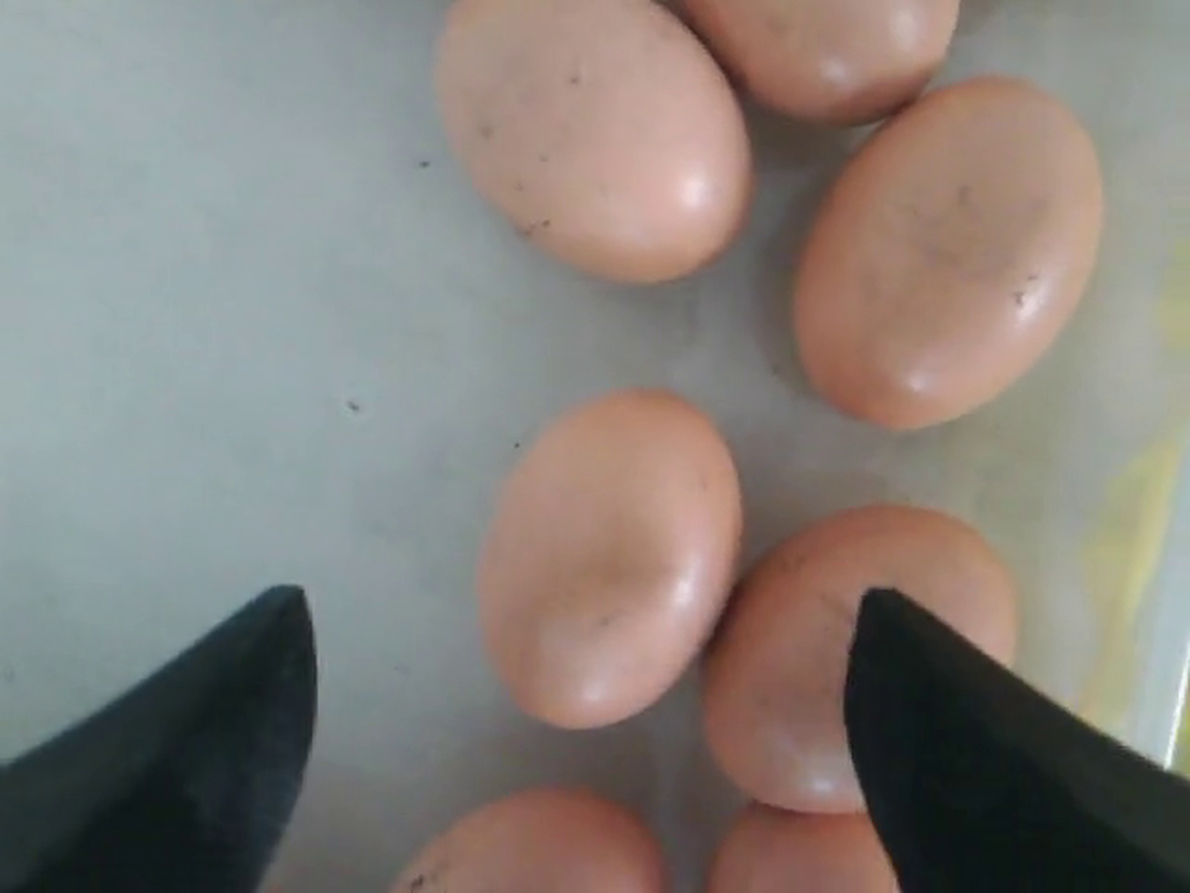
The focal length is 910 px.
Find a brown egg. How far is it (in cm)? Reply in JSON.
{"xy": [949, 261], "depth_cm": 13.3}
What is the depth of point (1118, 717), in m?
0.180
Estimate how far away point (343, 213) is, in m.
0.184
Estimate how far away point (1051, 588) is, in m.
0.179
